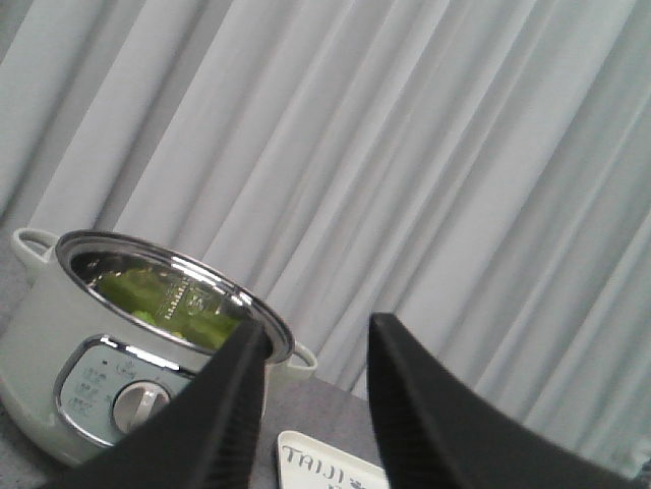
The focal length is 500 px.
**Question:** Need to know if the spot at pixel [513, 140] is further from the camera than the spot at pixel [342, 426]. Yes or no?
**Answer:** Yes.

**Question:** Need to know if the spot at pixel [517, 417] is further from the camera than the spot at pixel [100, 375]. Yes or no?
**Answer:** Yes.

**Question:** Need to know if the spot at pixel [556, 233] is further from the camera than the spot at pixel [158, 251]. Yes or no?
**Answer:** Yes.

**Question:** Along the viewing direction, how far away is the spot at pixel [116, 130] in cm? Write numbers in words.
**Answer:** Seventy-seven centimetres.

